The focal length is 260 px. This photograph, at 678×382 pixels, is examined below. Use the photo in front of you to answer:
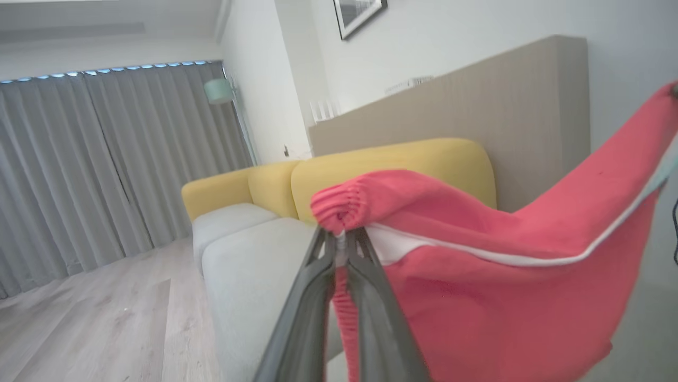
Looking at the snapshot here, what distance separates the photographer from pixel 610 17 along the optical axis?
27.16 inches

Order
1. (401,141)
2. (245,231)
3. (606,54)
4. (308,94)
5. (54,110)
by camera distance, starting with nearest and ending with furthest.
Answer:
(606,54), (401,141), (245,231), (308,94), (54,110)

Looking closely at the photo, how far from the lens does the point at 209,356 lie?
3.507ft

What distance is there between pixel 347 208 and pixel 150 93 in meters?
3.875

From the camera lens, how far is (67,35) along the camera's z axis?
7.798ft

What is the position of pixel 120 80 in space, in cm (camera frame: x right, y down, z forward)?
(-247.9, -138.6, 282.1)

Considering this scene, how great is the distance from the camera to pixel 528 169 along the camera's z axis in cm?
76.7

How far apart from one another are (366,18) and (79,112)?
319.2 centimetres

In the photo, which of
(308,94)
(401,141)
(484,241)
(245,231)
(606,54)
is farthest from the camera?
(308,94)

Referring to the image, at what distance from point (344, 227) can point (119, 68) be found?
156.77 inches

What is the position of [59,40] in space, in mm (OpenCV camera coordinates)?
(-2837, -1650, 2413)

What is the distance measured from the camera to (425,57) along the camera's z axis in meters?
1.238

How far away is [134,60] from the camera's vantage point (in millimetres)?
2838

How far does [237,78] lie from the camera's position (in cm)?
301.0

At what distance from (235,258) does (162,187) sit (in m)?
2.671

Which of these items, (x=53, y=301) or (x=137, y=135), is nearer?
(x=53, y=301)

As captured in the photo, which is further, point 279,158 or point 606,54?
point 279,158

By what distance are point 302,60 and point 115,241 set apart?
2930 mm

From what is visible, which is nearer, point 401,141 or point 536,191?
point 536,191

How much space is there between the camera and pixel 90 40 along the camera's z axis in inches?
102.09

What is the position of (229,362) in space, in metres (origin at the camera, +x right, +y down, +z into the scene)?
(-0.255, 0.369, 0.589)

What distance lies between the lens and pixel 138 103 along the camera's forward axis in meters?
2.922

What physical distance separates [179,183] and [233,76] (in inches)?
58.18
